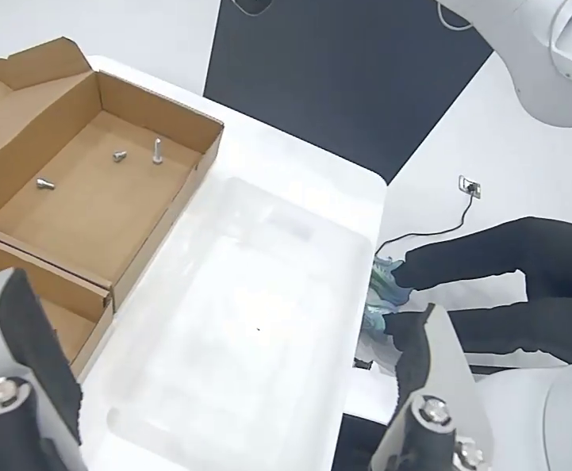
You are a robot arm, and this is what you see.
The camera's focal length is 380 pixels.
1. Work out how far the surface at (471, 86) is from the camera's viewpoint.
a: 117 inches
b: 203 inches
a: 117 inches
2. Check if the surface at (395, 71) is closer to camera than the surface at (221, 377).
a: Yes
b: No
b: No
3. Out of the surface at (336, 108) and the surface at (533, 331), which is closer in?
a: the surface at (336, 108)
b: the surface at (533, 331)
b: the surface at (533, 331)
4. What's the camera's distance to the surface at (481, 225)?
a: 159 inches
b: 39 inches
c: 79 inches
c: 79 inches
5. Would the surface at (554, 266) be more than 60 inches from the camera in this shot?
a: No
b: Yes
a: No
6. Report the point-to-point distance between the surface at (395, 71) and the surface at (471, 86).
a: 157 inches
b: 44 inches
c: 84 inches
c: 84 inches
